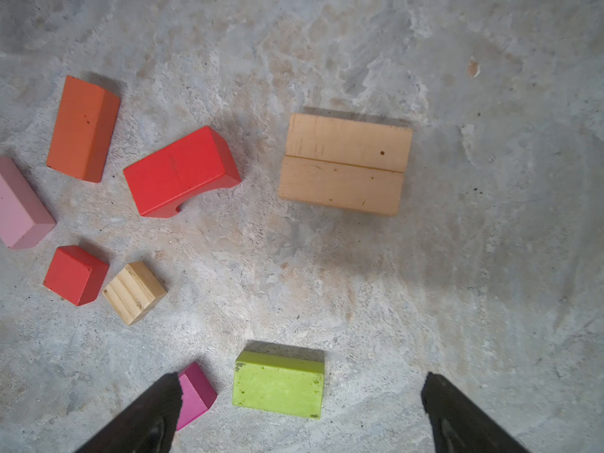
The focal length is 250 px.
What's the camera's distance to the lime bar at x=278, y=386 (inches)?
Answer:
6.7 in
